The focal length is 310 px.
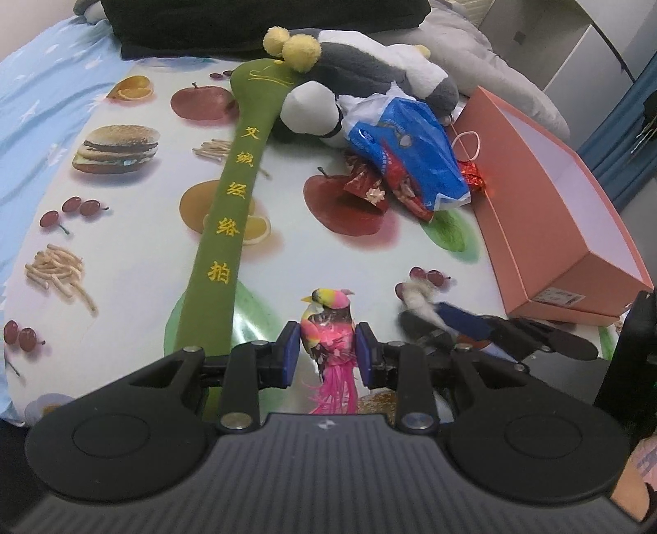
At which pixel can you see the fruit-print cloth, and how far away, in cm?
[122,255], 19.5 cm

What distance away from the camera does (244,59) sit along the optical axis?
419mm

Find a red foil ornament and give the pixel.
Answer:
[472, 180]

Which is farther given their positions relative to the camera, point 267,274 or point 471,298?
point 471,298

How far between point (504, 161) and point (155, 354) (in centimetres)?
41.7

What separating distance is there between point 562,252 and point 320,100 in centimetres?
28.3

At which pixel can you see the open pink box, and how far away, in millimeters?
(554, 214), 248 millimeters

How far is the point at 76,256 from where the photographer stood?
0.582 feet

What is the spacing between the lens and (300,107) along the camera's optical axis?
27.8cm

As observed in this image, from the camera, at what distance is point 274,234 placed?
25.4 cm

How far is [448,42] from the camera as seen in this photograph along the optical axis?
543 mm

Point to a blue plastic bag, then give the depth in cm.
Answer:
(410, 151), 29.5 cm

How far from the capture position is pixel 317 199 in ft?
0.967

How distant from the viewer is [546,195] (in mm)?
262

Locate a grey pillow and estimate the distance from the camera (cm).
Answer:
(492, 69), 60.2 cm

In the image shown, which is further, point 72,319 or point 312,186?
point 312,186

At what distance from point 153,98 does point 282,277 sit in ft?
0.973

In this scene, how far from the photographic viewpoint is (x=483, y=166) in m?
0.375

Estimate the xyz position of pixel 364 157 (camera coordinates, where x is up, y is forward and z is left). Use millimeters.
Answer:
(103, 299, -37)

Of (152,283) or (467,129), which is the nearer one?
(152,283)

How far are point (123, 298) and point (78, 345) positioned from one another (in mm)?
49

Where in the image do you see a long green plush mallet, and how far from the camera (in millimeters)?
(230, 217), 214 millimeters

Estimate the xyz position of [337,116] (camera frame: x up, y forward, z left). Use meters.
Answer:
(0.150, 0.301, -0.010)
